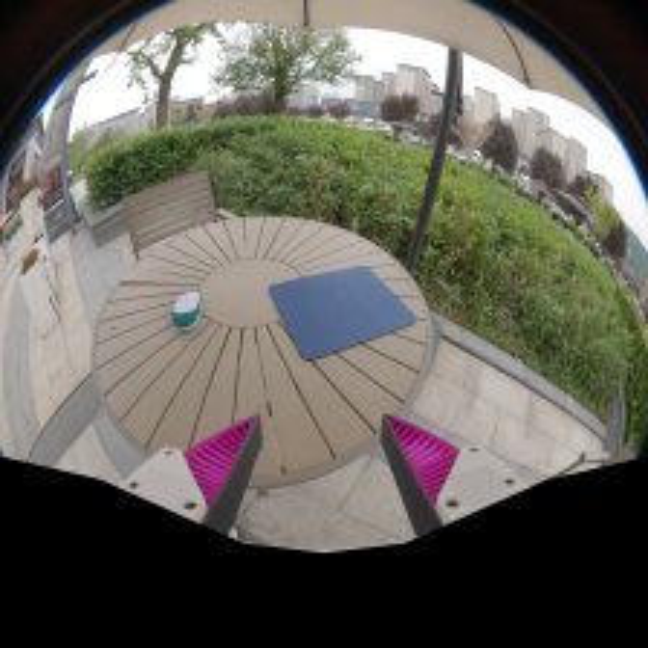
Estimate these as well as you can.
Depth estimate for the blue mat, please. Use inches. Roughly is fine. 20
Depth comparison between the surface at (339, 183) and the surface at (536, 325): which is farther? surface at (339, 183)
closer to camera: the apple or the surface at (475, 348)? apple not visible
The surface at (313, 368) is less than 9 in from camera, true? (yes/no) no
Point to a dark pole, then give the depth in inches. (435, 160), 29 in
